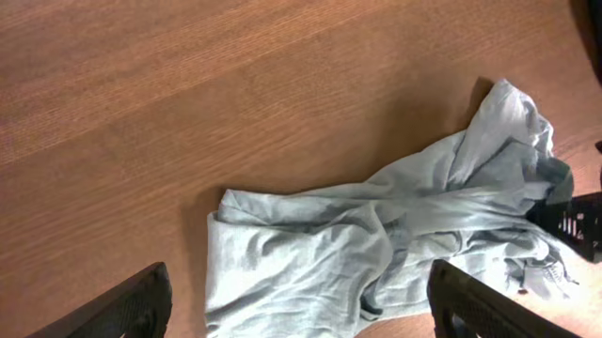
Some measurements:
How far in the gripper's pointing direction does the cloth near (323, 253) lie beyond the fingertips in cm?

18.8

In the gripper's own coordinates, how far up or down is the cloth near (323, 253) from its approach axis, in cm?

15.6 down

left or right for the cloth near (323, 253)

right

